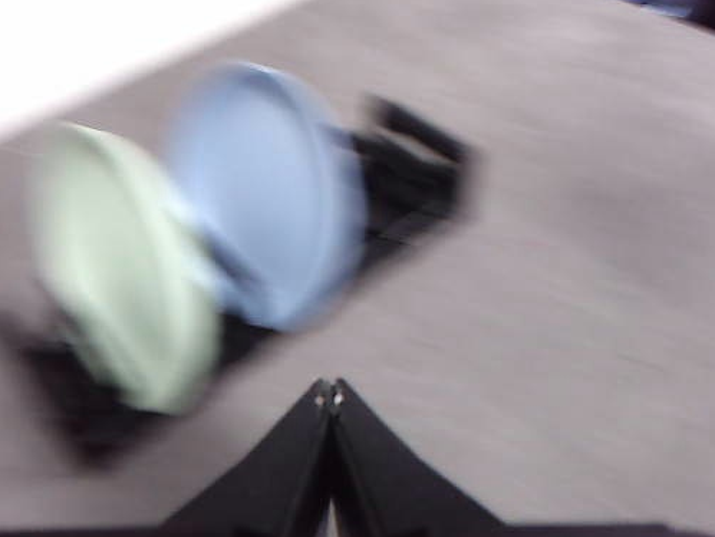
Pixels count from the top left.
| 3D dist pixel <266, 461> to the green plate @ <119, 269> (cm) | 44 |
| point-to-point distance the rack @ <412, 160>–pixel <629, 481> (cm) | 32 |
| the green plate @ <119, 269> z distance from camera (cm) | 50 |
